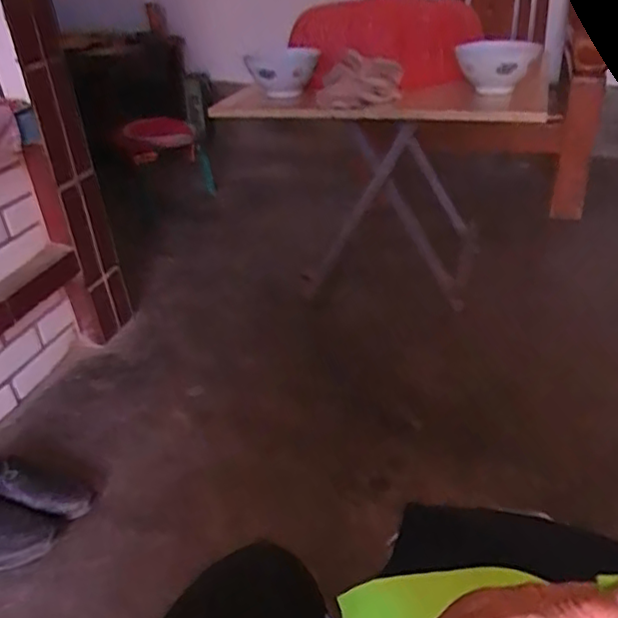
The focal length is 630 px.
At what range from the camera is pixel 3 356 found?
1273 millimetres

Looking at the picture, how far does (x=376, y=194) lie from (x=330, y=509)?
70.0cm

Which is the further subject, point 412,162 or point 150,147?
point 150,147

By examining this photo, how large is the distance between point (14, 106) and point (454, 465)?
1098 millimetres

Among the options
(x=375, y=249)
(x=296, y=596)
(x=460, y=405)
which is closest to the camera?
(x=296, y=596)

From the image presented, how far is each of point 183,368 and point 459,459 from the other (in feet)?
2.041

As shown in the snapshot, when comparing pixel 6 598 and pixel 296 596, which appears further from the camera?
pixel 6 598

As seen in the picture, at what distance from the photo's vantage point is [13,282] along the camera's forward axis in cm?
127.8

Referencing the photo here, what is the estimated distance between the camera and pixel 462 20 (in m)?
1.604

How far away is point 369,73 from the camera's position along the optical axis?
117.0 cm

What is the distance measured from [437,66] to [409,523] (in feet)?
4.432

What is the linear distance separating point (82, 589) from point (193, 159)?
1586 millimetres

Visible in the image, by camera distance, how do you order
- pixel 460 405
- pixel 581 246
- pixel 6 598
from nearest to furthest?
1. pixel 6 598
2. pixel 460 405
3. pixel 581 246

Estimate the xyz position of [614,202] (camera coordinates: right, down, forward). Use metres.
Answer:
(0.882, -0.308, 1.826)

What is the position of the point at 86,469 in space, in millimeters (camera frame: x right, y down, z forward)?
(-389, 281, 1104)

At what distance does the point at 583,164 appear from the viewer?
5.973 feet

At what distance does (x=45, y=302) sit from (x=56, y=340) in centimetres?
10.4

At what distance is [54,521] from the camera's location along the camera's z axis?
1.039 m

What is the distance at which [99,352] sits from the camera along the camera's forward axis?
56.79 inches

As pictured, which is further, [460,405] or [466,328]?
[466,328]

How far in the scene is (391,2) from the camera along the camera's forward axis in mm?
1394

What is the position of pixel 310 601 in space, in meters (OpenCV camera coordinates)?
(0.002, 0.228, 0.493)

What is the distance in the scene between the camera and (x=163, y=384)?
53.41 inches
